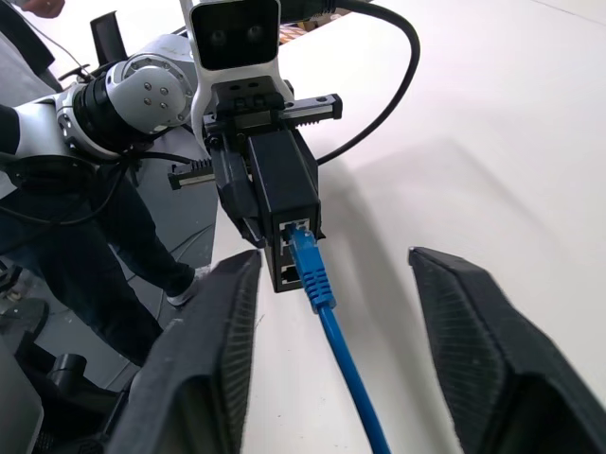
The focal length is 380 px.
Can you tell how far point (225, 42) is from the camera? Use centimeters. A rough figure will do.
Approx. 16 cm
Point (286, 265) and point (279, 106): how much farther off is the second one? Use centimeters. A rough figure will do.
Approx. 4 cm
Point (262, 83) is how far from the camera? Use centimeters. A rough figure will do.
Approx. 18 cm
What's the straight distance from point (262, 83) over to point (422, 251)? Use centimeters. A rough figure will do.
Approx. 12 cm
How far away from the viewer does point (529, 288) sit? Use centimeters. A rough figure will do.
Approx. 19 cm
